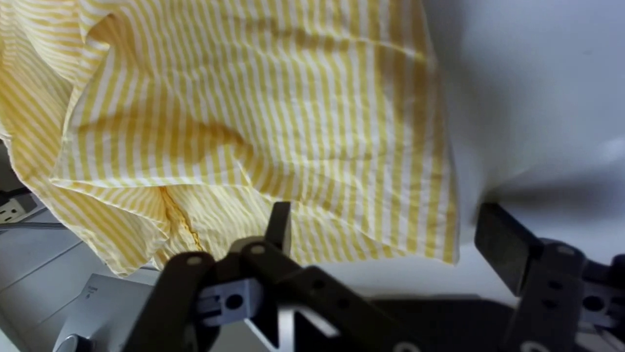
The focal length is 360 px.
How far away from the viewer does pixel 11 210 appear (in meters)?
0.556

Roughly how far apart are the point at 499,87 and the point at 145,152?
7.52 inches

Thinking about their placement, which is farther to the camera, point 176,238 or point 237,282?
point 176,238

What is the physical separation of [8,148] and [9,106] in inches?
1.40

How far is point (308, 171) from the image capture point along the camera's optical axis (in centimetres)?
19.9

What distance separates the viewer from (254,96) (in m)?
0.194

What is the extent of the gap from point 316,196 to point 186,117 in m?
0.099

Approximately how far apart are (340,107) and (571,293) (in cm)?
11.1

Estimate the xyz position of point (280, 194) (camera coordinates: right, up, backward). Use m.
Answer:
(-0.020, -0.010, -0.211)

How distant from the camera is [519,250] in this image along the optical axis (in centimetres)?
12.9

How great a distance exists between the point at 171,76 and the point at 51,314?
0.639 metres

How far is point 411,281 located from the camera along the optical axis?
0.210m

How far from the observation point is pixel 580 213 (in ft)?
0.456

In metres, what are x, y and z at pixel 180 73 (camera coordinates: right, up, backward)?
(-0.081, 0.063, -0.217)

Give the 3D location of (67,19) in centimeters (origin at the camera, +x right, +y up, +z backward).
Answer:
(-15.3, 9.8, -22.1)

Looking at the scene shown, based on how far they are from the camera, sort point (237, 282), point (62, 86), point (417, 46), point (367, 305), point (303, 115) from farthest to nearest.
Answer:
point (62, 86)
point (303, 115)
point (417, 46)
point (237, 282)
point (367, 305)

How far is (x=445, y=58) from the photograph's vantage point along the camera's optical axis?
13.7 centimetres

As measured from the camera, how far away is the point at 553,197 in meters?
0.141

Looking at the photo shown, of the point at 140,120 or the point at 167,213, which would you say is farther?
the point at 167,213

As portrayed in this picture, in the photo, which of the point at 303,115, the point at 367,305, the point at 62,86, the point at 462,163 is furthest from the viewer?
the point at 62,86

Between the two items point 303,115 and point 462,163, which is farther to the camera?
point 303,115

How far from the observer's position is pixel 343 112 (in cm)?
16.6

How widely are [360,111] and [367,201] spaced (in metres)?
0.044
